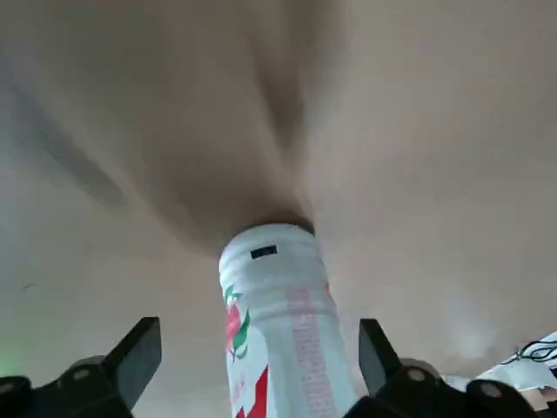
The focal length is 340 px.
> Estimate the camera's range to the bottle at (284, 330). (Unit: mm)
158 mm
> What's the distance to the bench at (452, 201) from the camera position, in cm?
21.3 cm
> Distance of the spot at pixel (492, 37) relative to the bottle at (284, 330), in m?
0.148 m
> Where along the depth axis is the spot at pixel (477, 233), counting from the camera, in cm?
25.2 cm
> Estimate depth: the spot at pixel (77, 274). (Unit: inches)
8.0 in
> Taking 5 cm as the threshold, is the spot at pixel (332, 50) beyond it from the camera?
yes
